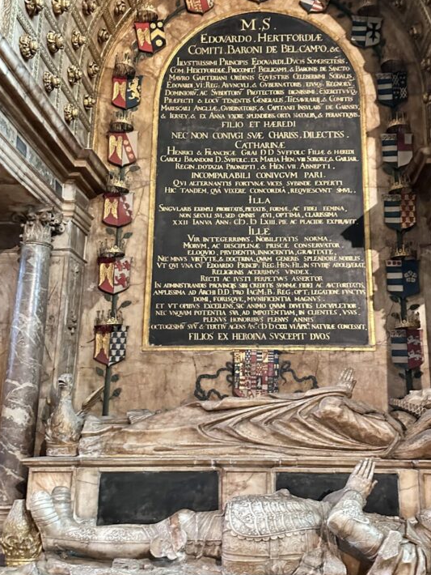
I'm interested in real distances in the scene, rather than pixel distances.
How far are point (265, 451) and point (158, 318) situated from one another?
2926 millimetres

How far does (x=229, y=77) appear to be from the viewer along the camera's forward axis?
29.3 feet

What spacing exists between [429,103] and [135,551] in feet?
22.1

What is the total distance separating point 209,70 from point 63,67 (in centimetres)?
219

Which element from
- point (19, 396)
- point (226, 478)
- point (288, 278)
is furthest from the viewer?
point (288, 278)

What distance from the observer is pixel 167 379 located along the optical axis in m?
8.00

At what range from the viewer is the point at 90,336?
824 centimetres

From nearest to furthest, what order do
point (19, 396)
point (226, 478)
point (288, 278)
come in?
point (226, 478) → point (19, 396) → point (288, 278)

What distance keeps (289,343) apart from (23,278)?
3.42 meters

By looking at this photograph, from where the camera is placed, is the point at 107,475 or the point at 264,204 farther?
the point at 264,204

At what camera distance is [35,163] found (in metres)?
7.14

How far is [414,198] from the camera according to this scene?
821 cm

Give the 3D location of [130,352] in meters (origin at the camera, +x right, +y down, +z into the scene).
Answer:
(-1.13, 0.87, 8.13)

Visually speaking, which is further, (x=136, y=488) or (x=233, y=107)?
(x=233, y=107)

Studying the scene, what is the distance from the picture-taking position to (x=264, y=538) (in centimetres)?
479

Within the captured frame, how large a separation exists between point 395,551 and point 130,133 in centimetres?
668

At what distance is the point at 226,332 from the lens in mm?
8056

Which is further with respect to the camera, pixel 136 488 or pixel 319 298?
pixel 319 298

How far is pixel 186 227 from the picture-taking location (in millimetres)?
8485

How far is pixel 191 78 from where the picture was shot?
29.5 feet

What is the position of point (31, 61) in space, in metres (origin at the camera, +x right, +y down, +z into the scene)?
(-2.07, -2.55, 6.98)

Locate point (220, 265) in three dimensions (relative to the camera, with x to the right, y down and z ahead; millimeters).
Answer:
(71, -304, 8287)

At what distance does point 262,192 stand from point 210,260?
3.96 ft
